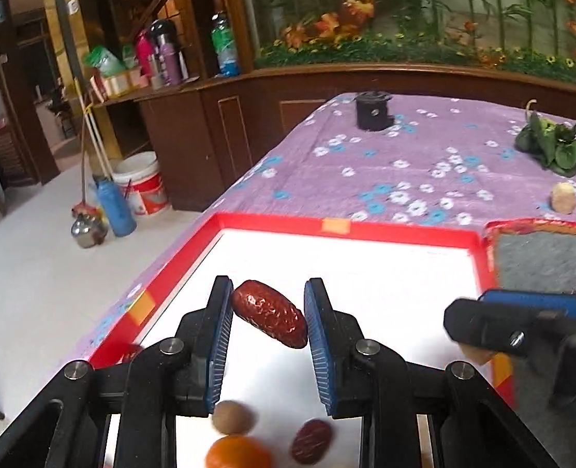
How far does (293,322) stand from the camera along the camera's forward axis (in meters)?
0.11

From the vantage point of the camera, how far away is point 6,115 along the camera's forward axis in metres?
2.24

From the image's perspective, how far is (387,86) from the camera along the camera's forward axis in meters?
1.19

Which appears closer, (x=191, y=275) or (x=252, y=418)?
(x=252, y=418)

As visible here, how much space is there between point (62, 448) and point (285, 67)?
1.48 metres

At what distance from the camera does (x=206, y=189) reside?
1.67 metres

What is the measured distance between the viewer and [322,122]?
0.56 metres

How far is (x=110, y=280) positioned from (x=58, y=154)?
2.94 metres

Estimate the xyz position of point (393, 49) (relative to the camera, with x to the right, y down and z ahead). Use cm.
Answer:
(46.5, -77.8, 115.4)

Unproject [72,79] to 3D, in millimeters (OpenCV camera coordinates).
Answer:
(-1405, -995, 1558)

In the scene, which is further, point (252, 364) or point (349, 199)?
point (349, 199)

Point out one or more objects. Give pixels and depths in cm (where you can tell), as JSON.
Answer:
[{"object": "purple flowered cloth", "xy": [401, 164], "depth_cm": 41.6}, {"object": "black cup", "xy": [372, 111], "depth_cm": 50.3}, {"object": "dark red date", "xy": [269, 312], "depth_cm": 10.9}, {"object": "tan chunk", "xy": [564, 198]}, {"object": "brown round fruit", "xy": [233, 418], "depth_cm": 15.3}]

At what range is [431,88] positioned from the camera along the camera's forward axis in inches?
44.23

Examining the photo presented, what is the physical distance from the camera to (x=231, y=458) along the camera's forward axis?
0.12 m

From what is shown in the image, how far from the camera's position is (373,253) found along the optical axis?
27.9 cm

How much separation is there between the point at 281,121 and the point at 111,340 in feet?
4.59

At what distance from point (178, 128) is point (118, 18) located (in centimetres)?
100.9

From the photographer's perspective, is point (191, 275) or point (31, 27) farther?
point (31, 27)
